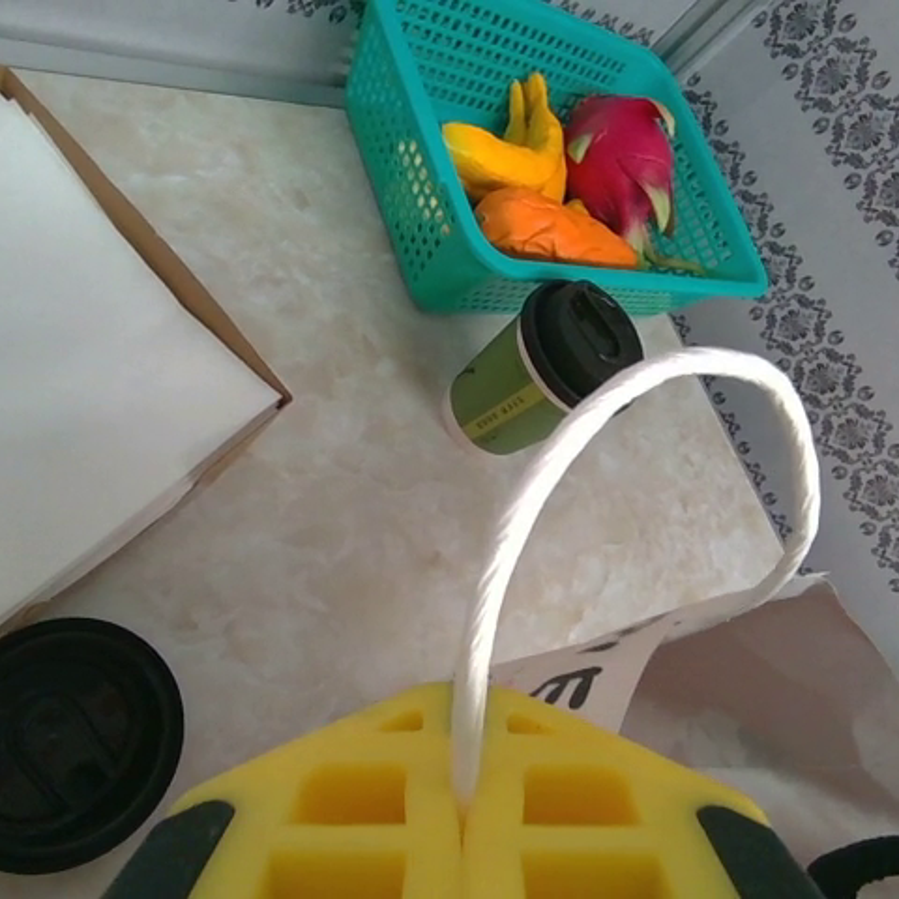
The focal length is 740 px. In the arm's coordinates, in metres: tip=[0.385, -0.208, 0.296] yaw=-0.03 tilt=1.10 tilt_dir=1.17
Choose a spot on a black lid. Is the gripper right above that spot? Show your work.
Black lid: pixel (49, 744)
Going straight down, the gripper lands at: (60, 820)
Error right in the image ≈ -0.010 m
Error up in the image ≈ 0.027 m
Image right, in the arm's axes = (cos(yaw), sin(yaw)) = (cos(-0.03), sin(-0.03)) = (1.000, -0.030)
Image up, in the arm's axes = (-sin(yaw), cos(yaw)) = (0.030, 1.000)
Move = error right × image right + error up × image up = -0.010 × (1.000, -0.030) + 0.027 × (0.030, 1.000) = (-0.009, 0.027) m
Target = tip + move = (0.385, -0.208) + (-0.009, 0.027) = (0.376, -0.181) m
Length of the move = √((-0.009)² + 0.027²) = 0.028 m
Lined up (within 0.02 m)? 0.028 ≥ 0.02, so no
